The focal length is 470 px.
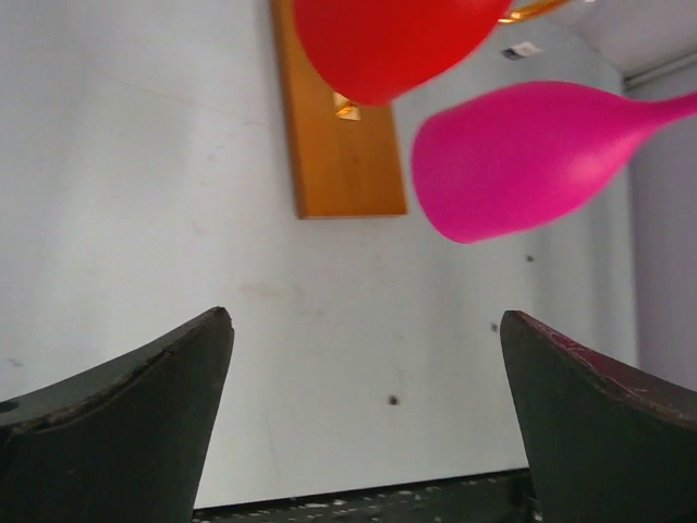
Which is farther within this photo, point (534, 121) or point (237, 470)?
point (237, 470)

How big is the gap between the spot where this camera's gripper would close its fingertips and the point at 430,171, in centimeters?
13.5

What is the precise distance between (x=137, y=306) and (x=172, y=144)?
126 millimetres

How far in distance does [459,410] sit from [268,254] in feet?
0.913

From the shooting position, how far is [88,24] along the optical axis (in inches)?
13.40

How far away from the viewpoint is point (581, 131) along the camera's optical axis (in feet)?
0.675

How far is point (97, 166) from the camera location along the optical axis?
0.333 metres

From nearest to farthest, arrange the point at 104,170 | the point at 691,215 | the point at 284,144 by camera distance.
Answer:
the point at 104,170
the point at 284,144
the point at 691,215

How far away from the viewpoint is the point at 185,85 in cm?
37.6

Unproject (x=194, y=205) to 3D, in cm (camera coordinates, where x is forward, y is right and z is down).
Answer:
(36.9, -11.9, -4.4)

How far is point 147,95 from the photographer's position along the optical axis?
358mm

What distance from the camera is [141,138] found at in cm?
35.2

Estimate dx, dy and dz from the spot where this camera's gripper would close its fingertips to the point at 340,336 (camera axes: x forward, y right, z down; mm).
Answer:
(283, -11, 51)

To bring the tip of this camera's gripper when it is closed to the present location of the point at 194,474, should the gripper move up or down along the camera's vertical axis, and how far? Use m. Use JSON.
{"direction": "down", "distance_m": 0.036}

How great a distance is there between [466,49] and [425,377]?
35.8cm

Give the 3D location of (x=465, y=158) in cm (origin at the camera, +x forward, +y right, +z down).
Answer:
(24.1, 6.1, -5.3)

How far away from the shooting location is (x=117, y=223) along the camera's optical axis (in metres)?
0.336

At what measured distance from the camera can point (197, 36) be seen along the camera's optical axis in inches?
15.23

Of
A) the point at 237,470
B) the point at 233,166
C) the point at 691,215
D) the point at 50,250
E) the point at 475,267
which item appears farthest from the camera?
the point at 691,215

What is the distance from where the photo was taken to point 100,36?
1.128 ft

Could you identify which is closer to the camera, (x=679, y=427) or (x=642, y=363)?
(x=679, y=427)

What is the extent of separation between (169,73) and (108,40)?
4.5 cm

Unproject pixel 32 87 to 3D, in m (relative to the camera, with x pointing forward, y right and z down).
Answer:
(0.316, -0.209, -0.115)

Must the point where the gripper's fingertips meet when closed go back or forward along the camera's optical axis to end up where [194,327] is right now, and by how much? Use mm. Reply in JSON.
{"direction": "back", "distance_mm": 24}

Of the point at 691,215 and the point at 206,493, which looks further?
the point at 691,215

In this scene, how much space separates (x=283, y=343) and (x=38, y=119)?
237 mm

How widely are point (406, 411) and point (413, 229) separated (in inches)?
7.45
